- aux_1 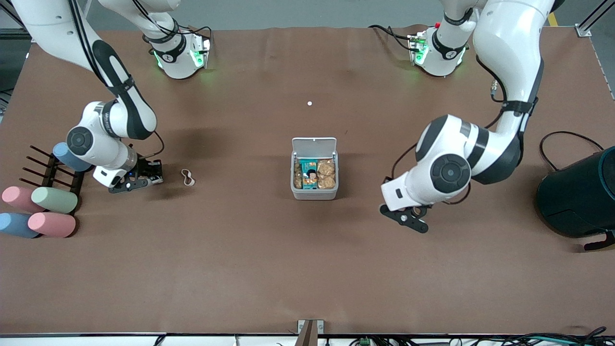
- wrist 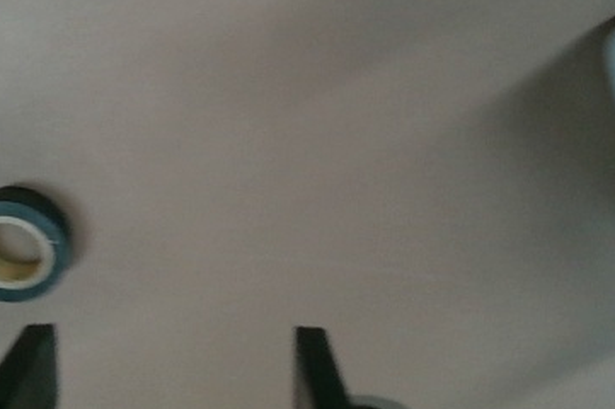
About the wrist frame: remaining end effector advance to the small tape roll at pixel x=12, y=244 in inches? 6.0 in
